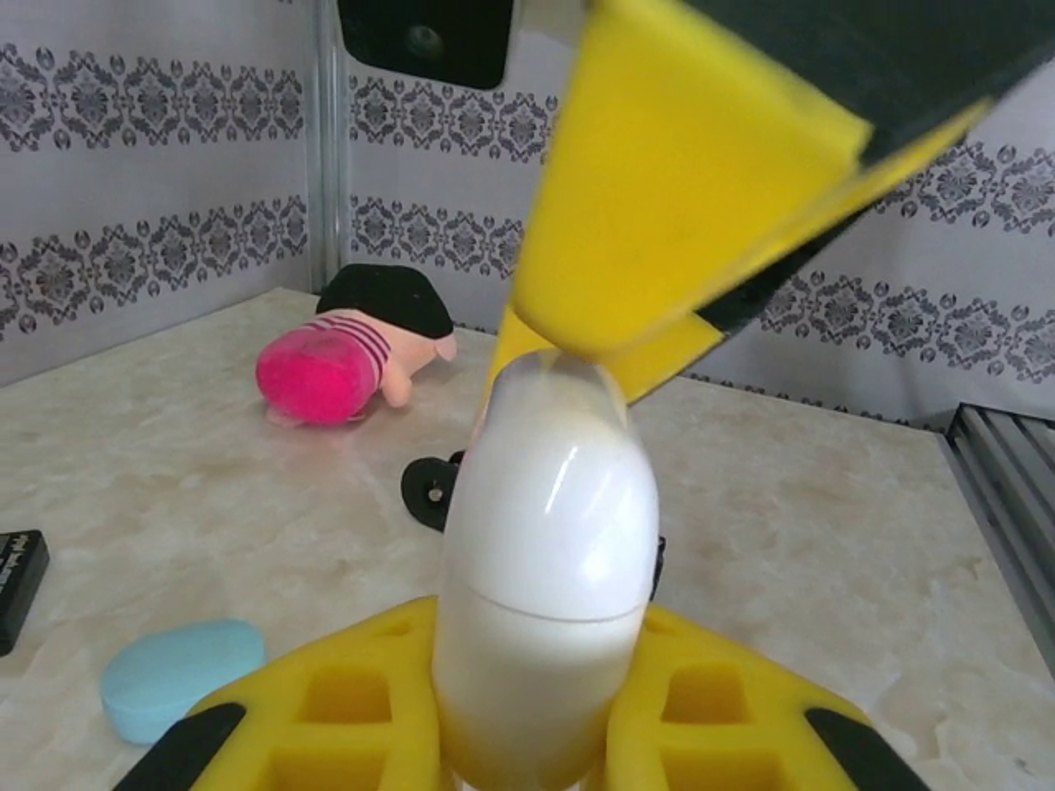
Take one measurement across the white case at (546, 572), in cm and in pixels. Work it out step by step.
Actual size: about 2.1 cm
Opposite edges: (442, 562), (652, 583)
Size in pixels = sqrt((652 - 442)^2 + (583 - 562)^2) = 211 px
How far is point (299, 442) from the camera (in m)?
0.461
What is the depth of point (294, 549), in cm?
35.9
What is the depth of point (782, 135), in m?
0.063
